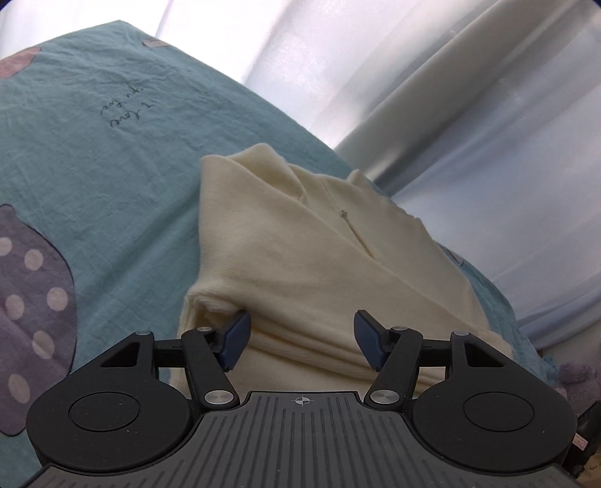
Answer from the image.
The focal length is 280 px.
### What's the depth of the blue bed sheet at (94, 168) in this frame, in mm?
172 millimetres

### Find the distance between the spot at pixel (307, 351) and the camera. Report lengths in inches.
7.1 inches

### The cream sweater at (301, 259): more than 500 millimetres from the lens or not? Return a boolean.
false

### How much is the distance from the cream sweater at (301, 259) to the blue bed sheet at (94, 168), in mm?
182 millimetres

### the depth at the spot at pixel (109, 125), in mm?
198 millimetres

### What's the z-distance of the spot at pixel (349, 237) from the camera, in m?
0.279 metres

